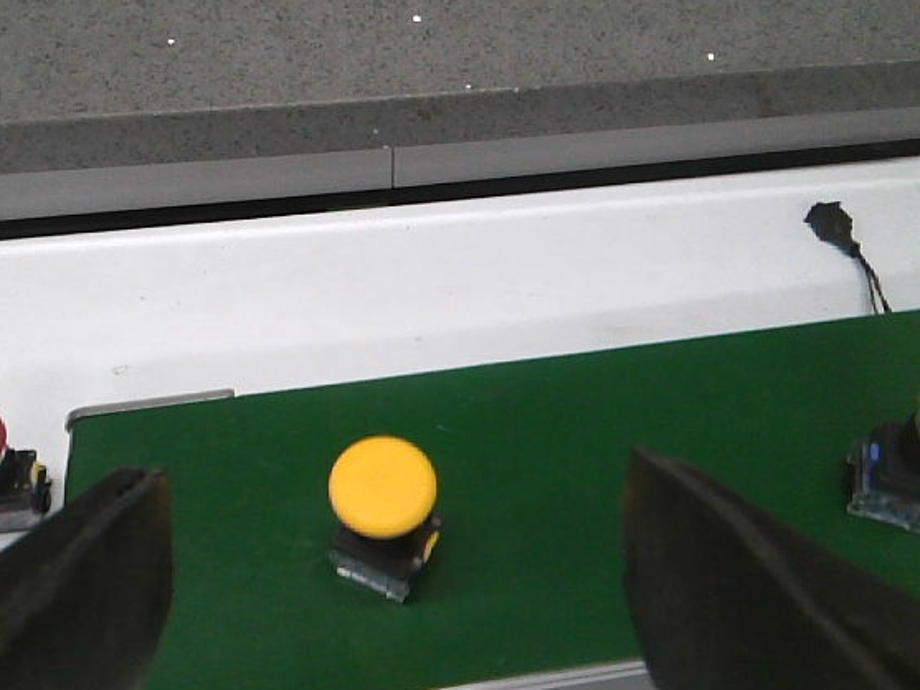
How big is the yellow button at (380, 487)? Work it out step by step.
Physical size ≈ 4.0 cm
Edges: (329, 487), (435, 487)
Apparent size = 435 − 329 = 106 px
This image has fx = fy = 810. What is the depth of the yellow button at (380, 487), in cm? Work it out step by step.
Distance = focal length × physical size ÷ apparent size = 810 × 4.0 ÷ 106 = 30.6 cm
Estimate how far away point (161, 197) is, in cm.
54.4
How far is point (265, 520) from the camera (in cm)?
35.6
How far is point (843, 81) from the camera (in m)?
0.516
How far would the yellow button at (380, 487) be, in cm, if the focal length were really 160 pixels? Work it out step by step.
Distance = focal length × physical size ÷ apparent size = 160 × 4.0 ÷ 106 = 6.0 cm
